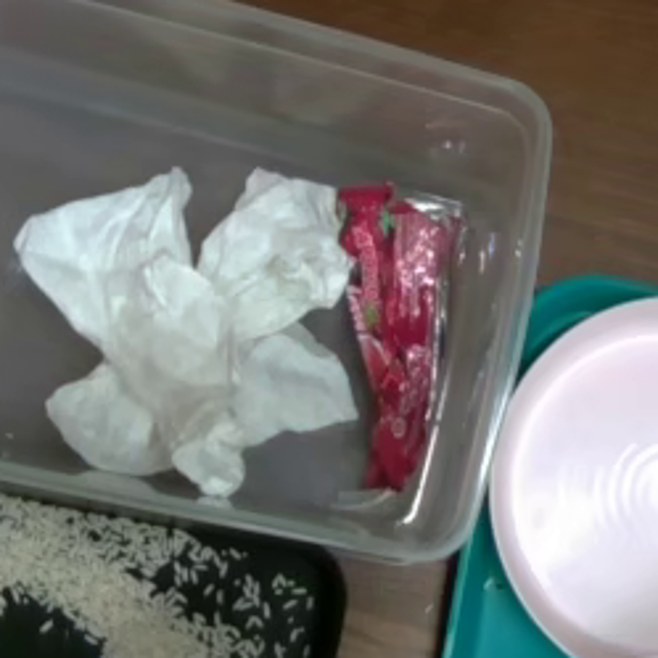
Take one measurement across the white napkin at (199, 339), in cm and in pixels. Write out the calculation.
Physical size ~ 14.6 cm
Edge pixels: (168, 176), (229, 493)
Size in the image = sqrt((229 - 168)**2 + (493 - 176)**2) = 323 px
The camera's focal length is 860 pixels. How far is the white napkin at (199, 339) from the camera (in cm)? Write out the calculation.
Distance = focal length * physical size / size in the image = 860 * 14.6 / 323 = 38.9 cm
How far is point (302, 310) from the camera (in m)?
0.369
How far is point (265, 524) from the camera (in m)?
0.347
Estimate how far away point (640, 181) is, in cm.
43.8
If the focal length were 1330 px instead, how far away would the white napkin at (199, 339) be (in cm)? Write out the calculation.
Distance = focal length * physical size / size in the image = 1330 * 14.6 / 323 = 60.1 cm
